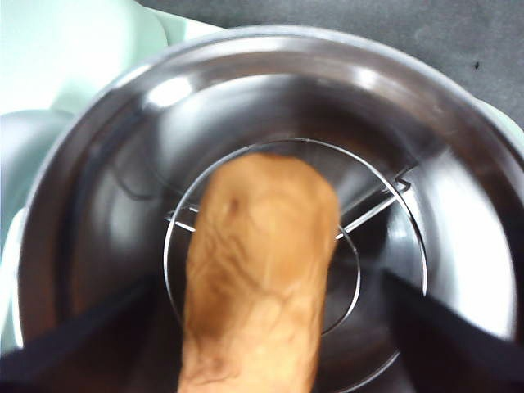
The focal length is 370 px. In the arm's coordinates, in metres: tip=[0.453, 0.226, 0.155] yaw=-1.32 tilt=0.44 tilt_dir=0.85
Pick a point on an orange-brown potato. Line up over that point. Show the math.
Orange-brown potato: at (258, 269)
Spot straight below the gripper: (271, 284)
Offset right in the picture ≈ 0.000 m
Offset up in the picture ≈ 0.008 m
Picture right, in the arm's axes = (cos(yaw), sin(yaw)) = (cos(-1.32), sin(-1.32)) = (0.248, -0.969)
Picture up, in the arm's axes = (-sin(yaw), cos(yaw)) = (0.969, 0.248)
Move = offset right × picture right + offset up × picture up = 0.000 × (0.248, -0.969) + 0.008 × (0.969, 0.248) = (0.008, 0.002) m
Goal = tip + move = (0.453, 0.226) + (0.008, 0.002) = (0.461, 0.228) m
Distance to move = √(0.008² + 0.002²) = 0.008 m
Lined up before the move (within 0.02 m)? 0.008 < 0.02, so yes
